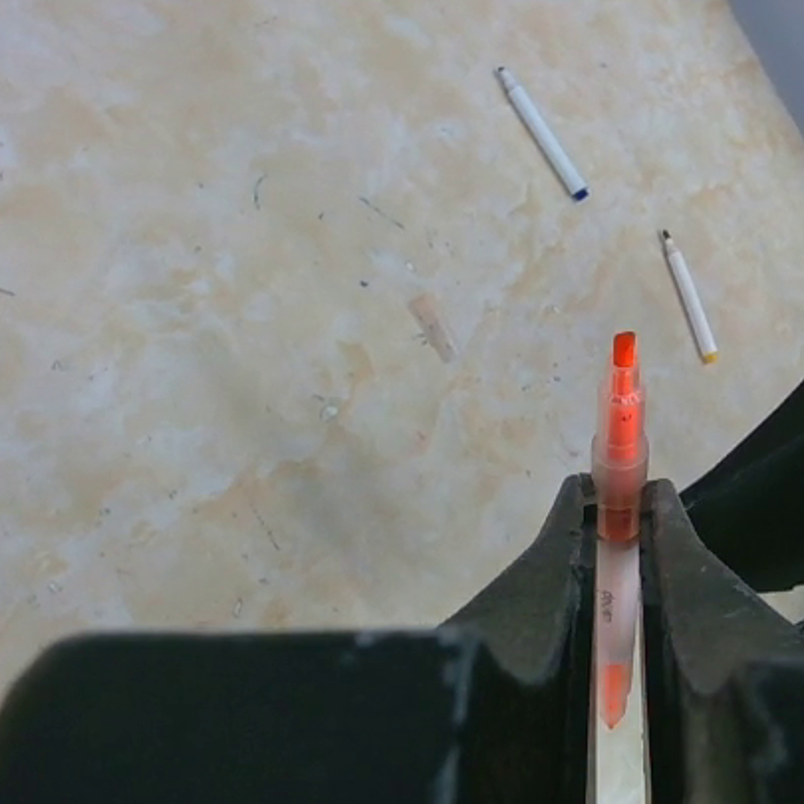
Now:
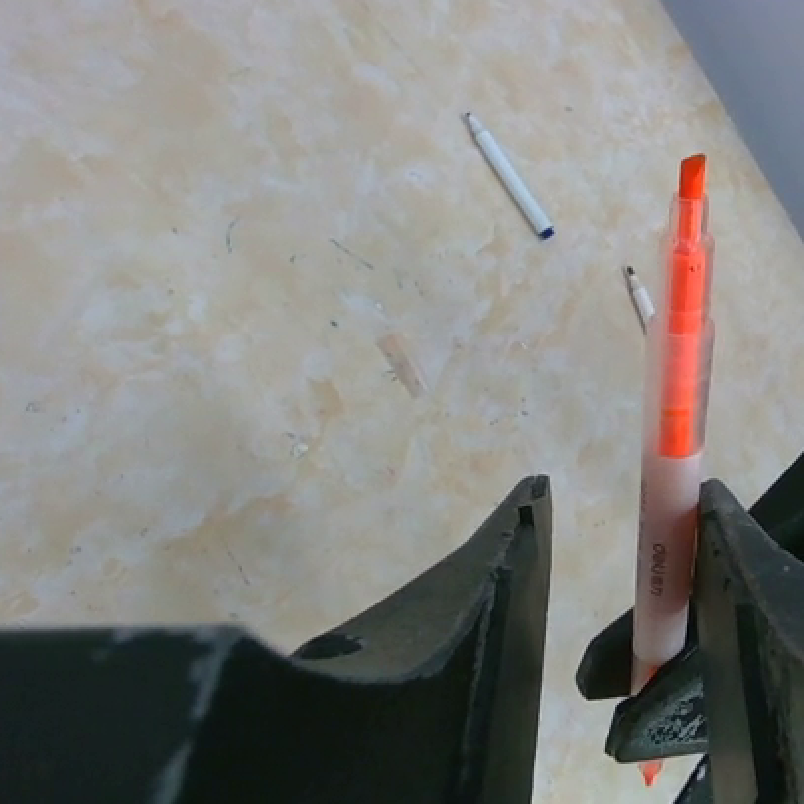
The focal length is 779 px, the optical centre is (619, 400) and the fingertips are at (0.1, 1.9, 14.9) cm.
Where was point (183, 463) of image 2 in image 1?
[212, 425]
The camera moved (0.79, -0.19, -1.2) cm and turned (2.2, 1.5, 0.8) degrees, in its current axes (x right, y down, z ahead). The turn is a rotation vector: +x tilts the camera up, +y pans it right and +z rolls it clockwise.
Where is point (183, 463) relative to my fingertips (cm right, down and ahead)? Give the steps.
Match in image 1: (212, 425)
Lens distortion: small
With the camera's turn undone = (212, 425) rotated by (-2.2, -1.5, -0.8) degrees = (185, 461)
Disparity in x = 185 - 183 = 2 px, too small to triangulate
Estimated depth ~ 30.8 cm
Right of the camera ~ -17.4 cm
Down from the camera ~ 2.5 cm
Offset = (right, down, depth) - fingertips = (-17.4, 2.5, 30.8) - (0.1, 1.9, 14.9) = (-17.5, 0.6, 15.9) cm
Would closing now pinch that exact spot? no
